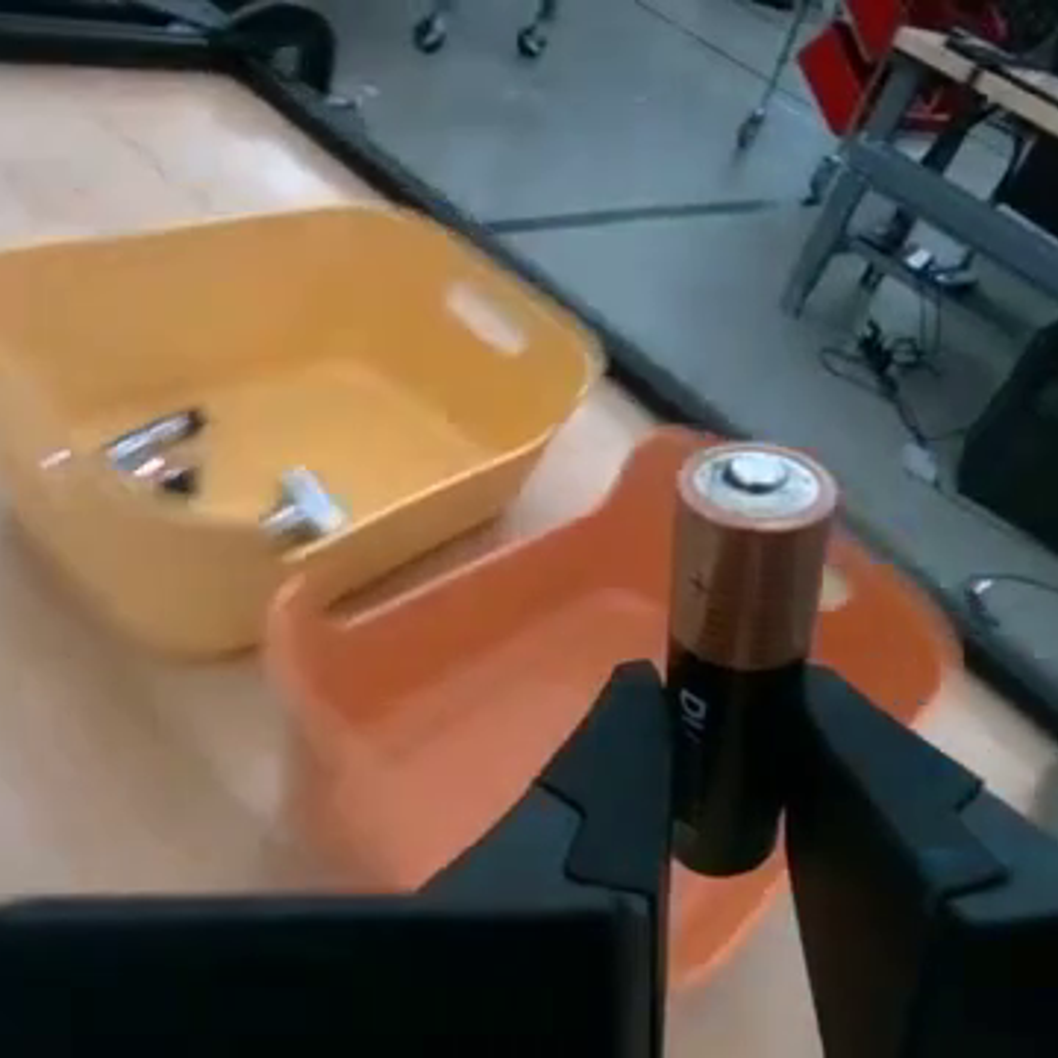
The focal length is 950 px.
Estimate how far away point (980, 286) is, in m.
3.014
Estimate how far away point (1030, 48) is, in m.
2.835
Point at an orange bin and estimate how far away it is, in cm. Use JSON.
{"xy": [442, 686], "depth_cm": 33.1}
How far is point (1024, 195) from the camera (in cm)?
274.5
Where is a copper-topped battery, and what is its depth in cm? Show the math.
Pixel: (756, 512)
Endpoints: (740, 669), (763, 444)
Apparent span = √((763 - 740)² + (669 - 444)²) = 226 px
Real span ≈ 2.0 cm
Distance from the camera = focal length × real span / apparent span = 950 × 2.0 / 226 = 8.4 cm
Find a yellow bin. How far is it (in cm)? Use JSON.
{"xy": [377, 368], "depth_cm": 44.5}
